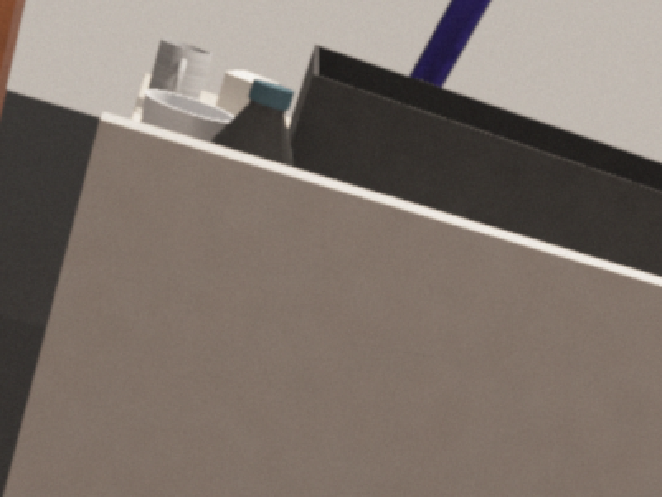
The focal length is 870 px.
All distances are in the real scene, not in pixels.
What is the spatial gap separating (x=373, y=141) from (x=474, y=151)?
7.5 cm

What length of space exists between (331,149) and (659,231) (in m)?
0.26

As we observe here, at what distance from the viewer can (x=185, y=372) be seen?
472 mm

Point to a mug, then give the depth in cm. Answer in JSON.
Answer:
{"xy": [180, 68], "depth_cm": 116.6}

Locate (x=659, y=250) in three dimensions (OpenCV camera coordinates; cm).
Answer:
(25.0, 0.2, 67.4)

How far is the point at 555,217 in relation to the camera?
2.184 feet

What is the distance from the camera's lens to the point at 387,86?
1028 millimetres

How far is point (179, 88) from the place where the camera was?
1.17m

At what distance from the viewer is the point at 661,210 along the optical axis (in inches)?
26.20

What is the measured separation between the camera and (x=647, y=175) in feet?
3.49

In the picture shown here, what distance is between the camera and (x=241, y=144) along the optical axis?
58.5 centimetres

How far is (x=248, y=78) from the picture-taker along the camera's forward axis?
3.627 feet

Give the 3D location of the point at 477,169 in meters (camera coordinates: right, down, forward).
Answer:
(0.109, -0.059, 0.654)
